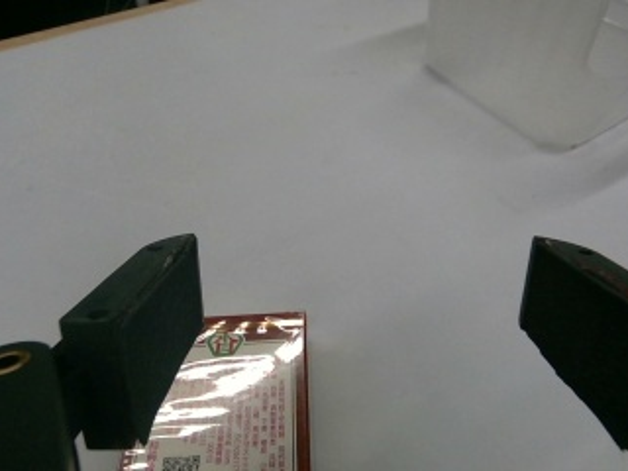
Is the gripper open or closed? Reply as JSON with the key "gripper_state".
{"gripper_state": "open"}
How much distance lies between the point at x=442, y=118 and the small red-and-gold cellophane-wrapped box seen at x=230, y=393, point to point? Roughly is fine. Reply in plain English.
My estimate is 21 centimeters.
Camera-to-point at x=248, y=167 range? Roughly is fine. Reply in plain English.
25 centimeters.
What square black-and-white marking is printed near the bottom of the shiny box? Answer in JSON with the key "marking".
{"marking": "QR code"}
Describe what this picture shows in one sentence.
Two dark gripper fingers are held over a white tabletop, with a shiny, wrapped box with red edges at the bottom left and a translucent whitish container at the top right.
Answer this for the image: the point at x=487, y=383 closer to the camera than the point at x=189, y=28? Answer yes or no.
Yes
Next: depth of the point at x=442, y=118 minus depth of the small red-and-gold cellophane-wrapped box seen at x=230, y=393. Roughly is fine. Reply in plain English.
About 13 centimeters further away.
